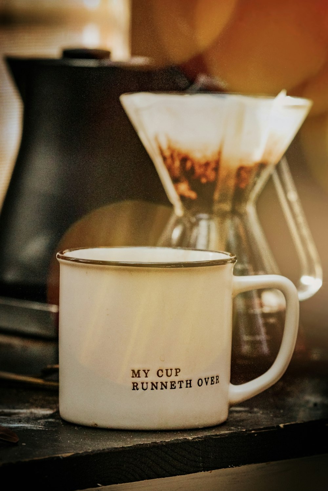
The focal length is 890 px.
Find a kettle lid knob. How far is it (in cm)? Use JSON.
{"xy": [86, 53], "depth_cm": 61.7}
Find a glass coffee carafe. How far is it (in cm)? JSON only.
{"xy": [228, 191], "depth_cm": 58.7}
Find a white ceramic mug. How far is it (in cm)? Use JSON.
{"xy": [155, 337], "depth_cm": 47.5}
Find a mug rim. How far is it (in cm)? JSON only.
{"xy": [146, 264], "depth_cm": 47.0}
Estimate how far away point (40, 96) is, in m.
0.61
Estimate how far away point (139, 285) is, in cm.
47.3
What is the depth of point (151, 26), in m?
0.63
